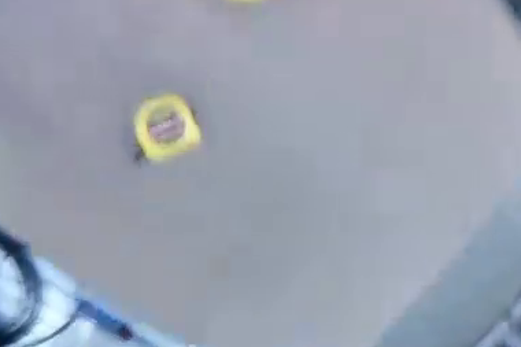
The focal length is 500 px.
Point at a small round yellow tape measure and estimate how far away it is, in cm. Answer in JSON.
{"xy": [165, 125], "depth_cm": 47.9}
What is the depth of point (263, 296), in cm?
60.7
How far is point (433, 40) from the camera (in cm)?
54.0
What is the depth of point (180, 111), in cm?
47.8
